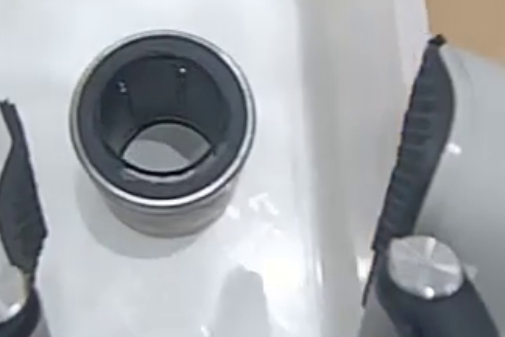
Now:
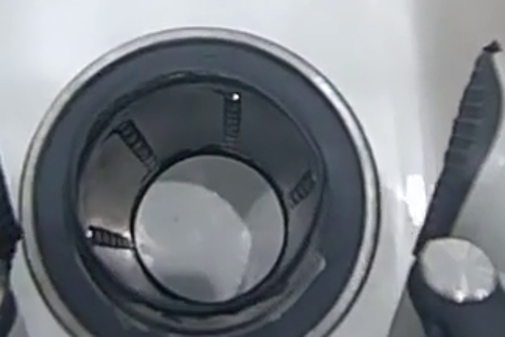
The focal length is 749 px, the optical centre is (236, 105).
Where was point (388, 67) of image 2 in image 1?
[282, 68]
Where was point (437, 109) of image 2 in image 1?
[312, 94]
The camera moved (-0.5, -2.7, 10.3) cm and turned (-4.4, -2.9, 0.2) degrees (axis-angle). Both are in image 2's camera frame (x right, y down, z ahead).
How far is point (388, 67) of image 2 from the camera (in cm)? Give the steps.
In image 1: (282, 68)
Lens distortion: small
Without the rotation = (282, 68) rotated by (4.4, 2.9, -0.2) degrees = (320, 9)
Disparity in x = 320 - 388 = -68 px
Pixels from centre = 320 - 236 = 84 px
Depth = (focal length × move right - pixels from centre × move ahead) / disparity = (749 × (-0.5) - 84 × 10.3) / (-68) = (-374.5 - 865.2) / (-68) = -1239.7 / (-68) = 18.2 cm
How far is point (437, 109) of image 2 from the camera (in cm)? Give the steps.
In image 1: (312, 94)
Lens distortion: small
Without the rotation = (312, 94) rotated by (4.4, 2.9, -0.2) degrees = (351, 36)
Disparity in x = 351 - 437 = -86 px
Pixels from centre = 351 - 236 = 115 px
Depth = (focal length × move right - pixels from centre × move ahead) / disparity = (749 × (-0.5) - 115 × 10.3) / (-86) = (-374.5 - 1184.5) / (-86) = -1559 / (-86) = 18.1 cm
